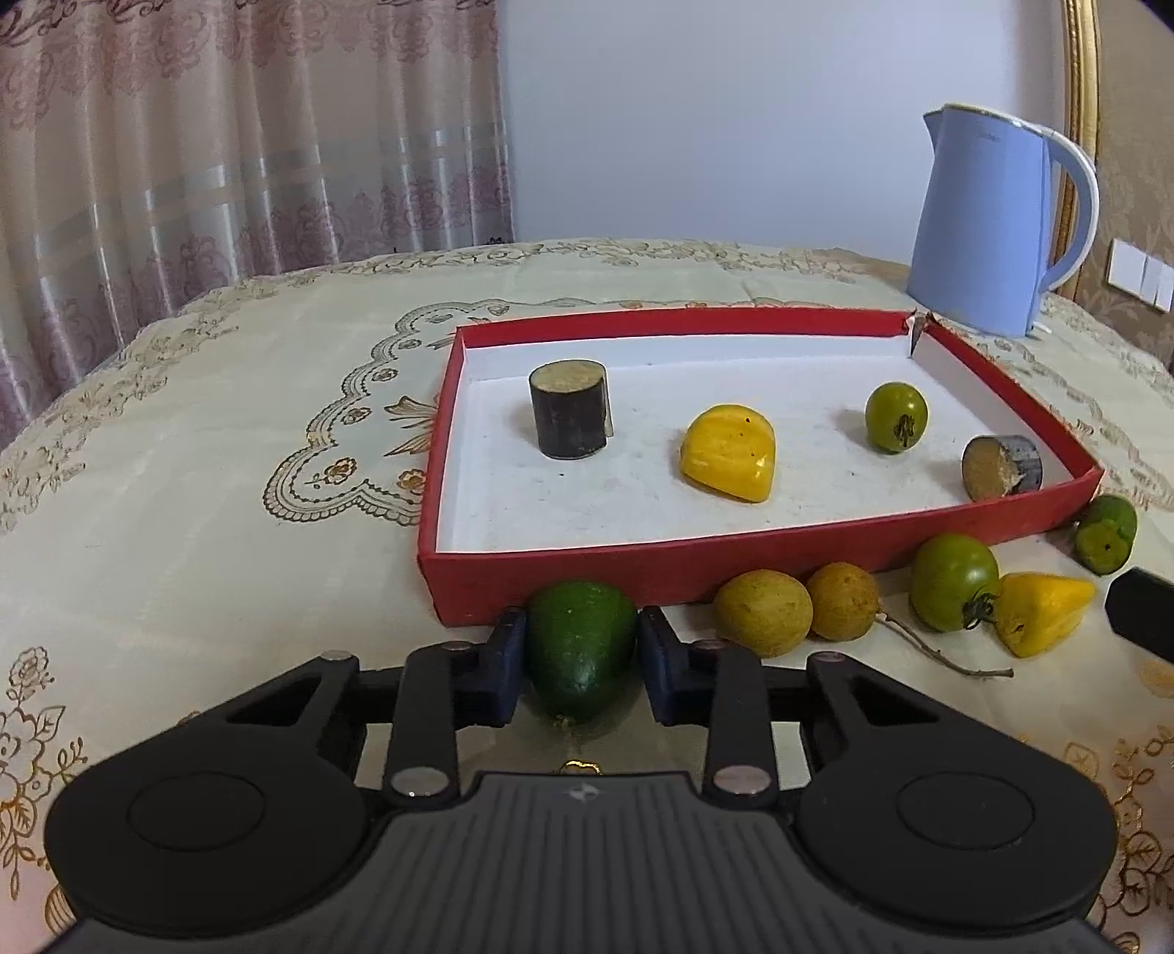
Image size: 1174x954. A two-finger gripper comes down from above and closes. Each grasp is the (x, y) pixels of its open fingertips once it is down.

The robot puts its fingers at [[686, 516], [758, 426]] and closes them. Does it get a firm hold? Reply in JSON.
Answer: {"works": true}

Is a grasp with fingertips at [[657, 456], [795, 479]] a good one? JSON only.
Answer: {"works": true}

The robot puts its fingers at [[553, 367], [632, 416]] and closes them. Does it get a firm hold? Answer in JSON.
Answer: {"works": false, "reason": "slips"}

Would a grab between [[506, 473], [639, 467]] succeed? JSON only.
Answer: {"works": false, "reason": "misses"}

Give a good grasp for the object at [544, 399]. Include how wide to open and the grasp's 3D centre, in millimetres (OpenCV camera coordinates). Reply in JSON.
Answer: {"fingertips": [[511, 432], [630, 427]], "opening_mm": 55, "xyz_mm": [-6, -27, 251]}

